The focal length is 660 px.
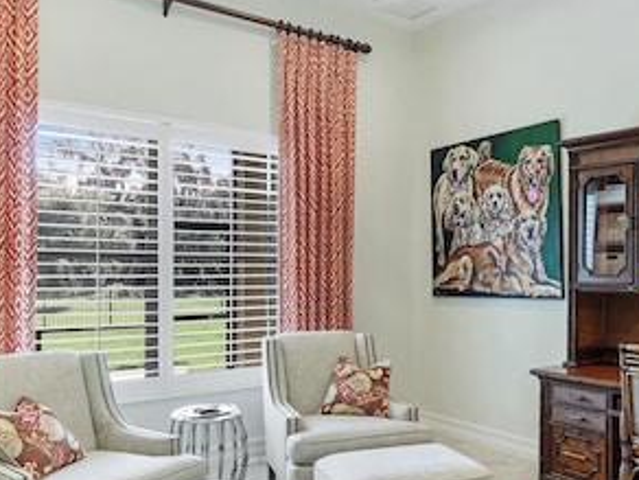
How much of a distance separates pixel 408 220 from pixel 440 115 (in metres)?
0.91

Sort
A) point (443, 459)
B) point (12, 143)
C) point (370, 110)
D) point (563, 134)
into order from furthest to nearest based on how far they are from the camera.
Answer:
point (370, 110)
point (563, 134)
point (12, 143)
point (443, 459)

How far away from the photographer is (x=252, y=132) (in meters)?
4.80

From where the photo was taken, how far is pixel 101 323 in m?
4.12

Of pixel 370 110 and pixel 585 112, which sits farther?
pixel 370 110

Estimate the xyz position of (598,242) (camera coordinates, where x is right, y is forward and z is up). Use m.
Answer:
(1.67, 3.84, -0.02)

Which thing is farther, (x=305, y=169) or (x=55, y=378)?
(x=305, y=169)

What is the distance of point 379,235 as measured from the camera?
17.8 ft

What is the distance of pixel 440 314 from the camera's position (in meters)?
5.36

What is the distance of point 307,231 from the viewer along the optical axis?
487cm

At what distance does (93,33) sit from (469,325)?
334 centimetres

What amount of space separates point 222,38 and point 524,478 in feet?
11.8

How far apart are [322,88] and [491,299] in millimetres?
2039

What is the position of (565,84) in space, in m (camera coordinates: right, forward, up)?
(1.70, 4.49, 1.06)

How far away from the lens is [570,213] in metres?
4.01

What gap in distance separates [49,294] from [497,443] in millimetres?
3280

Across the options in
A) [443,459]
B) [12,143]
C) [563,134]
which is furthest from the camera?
[563,134]

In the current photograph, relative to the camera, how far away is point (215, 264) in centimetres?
462

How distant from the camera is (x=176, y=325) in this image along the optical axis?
4.43 metres

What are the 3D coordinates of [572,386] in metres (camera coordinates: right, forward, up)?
(1.43, 3.60, -0.83)

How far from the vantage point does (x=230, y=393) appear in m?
4.63

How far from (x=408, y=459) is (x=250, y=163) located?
255cm

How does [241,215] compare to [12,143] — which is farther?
[241,215]
